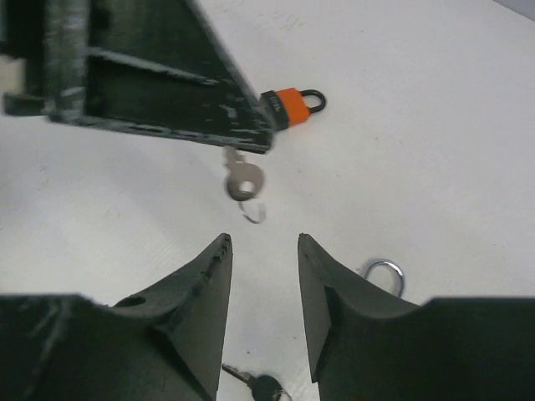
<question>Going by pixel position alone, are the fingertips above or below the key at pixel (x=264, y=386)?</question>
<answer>above</answer>
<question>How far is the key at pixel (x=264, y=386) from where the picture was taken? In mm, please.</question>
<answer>260 millimetres</answer>
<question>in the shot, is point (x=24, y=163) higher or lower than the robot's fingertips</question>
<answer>higher</answer>
